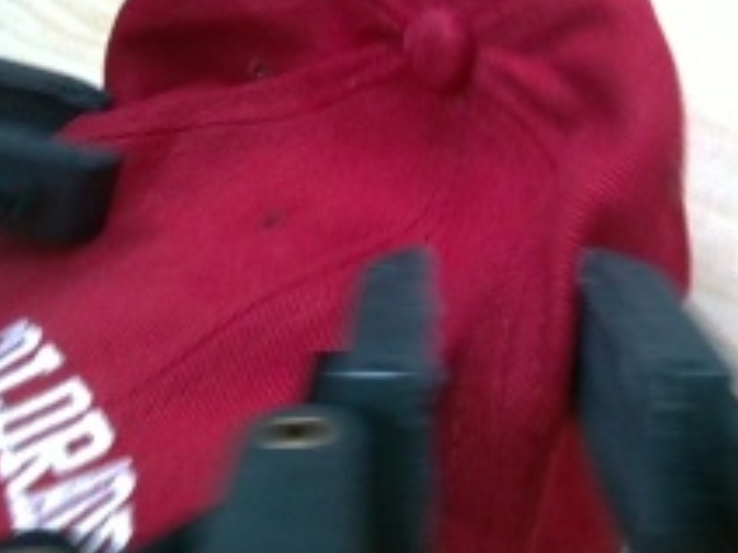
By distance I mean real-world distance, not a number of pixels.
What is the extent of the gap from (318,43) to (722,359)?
0.137m

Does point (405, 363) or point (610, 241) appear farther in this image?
point (610, 241)

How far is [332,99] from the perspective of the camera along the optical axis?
17.9cm

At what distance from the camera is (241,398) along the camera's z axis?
0.130 metres

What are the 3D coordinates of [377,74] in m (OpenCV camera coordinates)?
(0.002, -0.046, 0.173)

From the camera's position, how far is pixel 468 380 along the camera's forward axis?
0.318 ft

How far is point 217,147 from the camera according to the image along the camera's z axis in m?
0.188

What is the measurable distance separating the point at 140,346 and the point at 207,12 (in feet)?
0.295

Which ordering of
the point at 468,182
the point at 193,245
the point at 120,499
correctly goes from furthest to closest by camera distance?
the point at 193,245
the point at 468,182
the point at 120,499

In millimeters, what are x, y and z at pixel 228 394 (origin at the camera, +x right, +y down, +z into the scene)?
(-24, 20, 132)

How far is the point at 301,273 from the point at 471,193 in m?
0.036

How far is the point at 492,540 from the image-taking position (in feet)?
0.309

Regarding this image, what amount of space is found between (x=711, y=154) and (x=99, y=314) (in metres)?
0.151

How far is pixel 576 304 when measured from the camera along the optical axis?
3.72 inches

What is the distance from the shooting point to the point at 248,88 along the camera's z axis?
191mm

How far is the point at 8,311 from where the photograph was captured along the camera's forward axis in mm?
175

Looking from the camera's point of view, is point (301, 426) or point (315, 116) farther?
point (315, 116)

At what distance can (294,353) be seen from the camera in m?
0.133

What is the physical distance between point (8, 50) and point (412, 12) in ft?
0.794

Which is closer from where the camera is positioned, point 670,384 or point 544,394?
point 670,384

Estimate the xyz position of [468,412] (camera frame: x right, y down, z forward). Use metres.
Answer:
(0.013, 0.017, 0.096)

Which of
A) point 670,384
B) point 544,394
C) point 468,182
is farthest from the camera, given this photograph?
point 468,182

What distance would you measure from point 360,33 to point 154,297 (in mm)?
77
